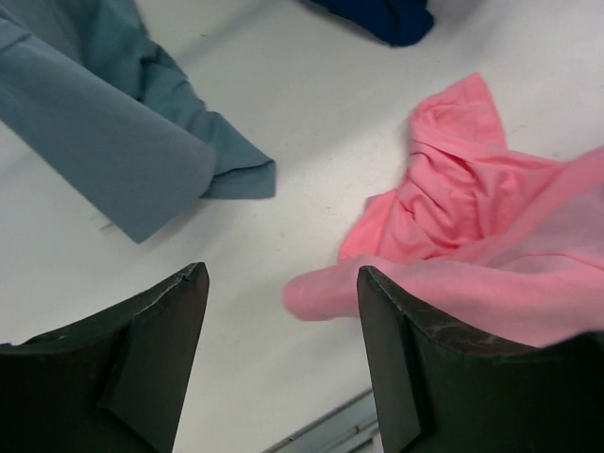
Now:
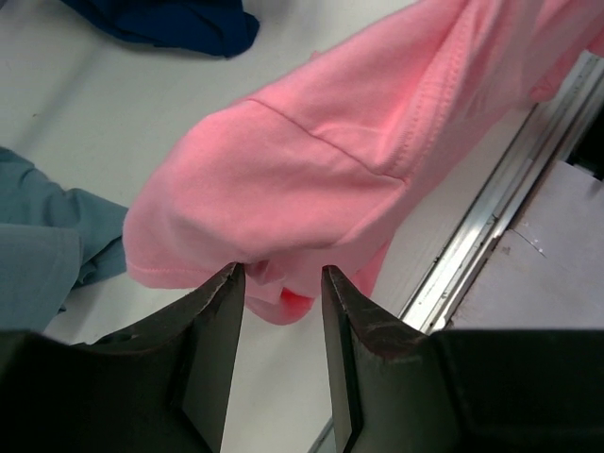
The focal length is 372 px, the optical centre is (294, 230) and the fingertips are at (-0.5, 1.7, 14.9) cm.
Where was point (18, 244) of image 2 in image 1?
[180, 146]
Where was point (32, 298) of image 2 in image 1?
[174, 193]
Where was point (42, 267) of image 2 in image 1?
[189, 171]
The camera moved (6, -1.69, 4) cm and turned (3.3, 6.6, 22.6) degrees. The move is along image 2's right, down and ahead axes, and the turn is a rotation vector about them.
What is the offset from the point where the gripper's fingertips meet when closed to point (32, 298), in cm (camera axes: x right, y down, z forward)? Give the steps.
Same point in image 1: (174, 193)
Lens distortion: small
Corrected for the turn = (174, 193) rotated by (-3.3, -6.6, -22.6) degrees = (125, 273)
Shift in x = 125 - 32 = 93 px
Pixels from centre = 125 - 294 = -169 px
Depth = (focal length * move right - pixels from centre * move ahead) / shift = (372 * 6 - (-169) * 4) / 93 = (2232 - (-676)) / 93 = 2908 / 93 = 31.3 cm
Right of the camera ≈ -22.4 cm
Down from the camera ≈ 5.9 cm
From the fingertips = (right, down, depth) - fingertips = (-22.4, 5.9, 31.3) - (-0.5, 1.7, 14.9) = (-21.9, 4.2, 16.4) cm
Would the fingertips close on that exact spot? no
